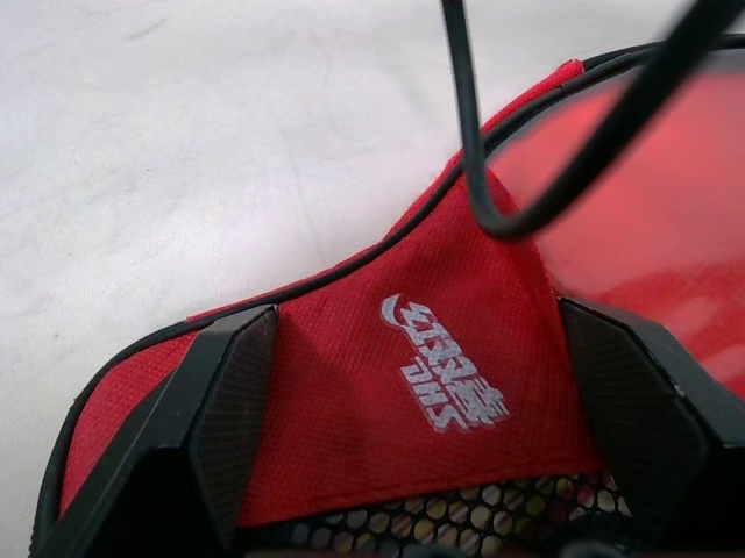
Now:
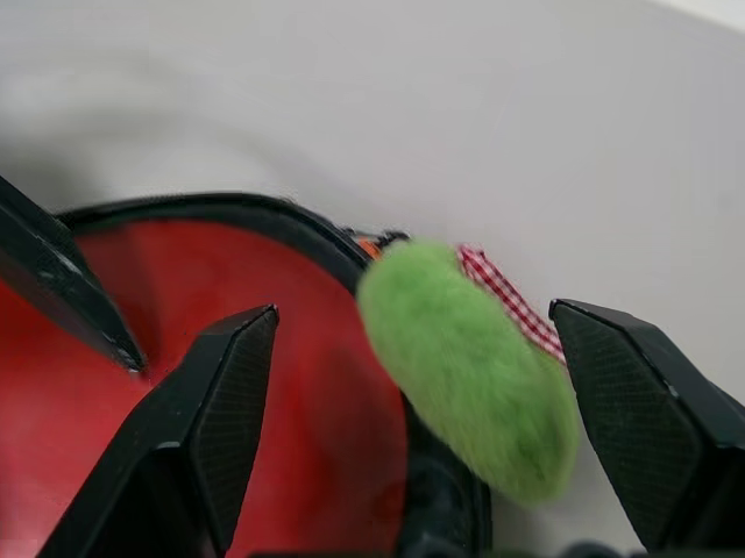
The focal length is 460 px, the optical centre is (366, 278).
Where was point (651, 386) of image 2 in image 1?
on the gripper
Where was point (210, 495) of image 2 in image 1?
on the gripper
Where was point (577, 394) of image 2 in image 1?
on the gripper
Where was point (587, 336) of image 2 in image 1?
on the gripper
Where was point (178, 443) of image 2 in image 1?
on the gripper
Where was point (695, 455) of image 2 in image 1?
on the gripper
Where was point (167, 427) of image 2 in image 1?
on the gripper
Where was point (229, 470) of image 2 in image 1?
on the gripper
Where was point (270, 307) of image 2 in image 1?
on the gripper
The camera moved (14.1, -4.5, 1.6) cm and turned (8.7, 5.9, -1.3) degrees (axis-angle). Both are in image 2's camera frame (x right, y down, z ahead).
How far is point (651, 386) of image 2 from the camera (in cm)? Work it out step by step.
Match in image 1: it moves with the camera, so can't triangulate
Depth by eye ≈ 6.9 cm
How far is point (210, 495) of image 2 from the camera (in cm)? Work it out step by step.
Match in image 1: it moves with the camera, so can't triangulate
Depth by eye ≈ 6.5 cm
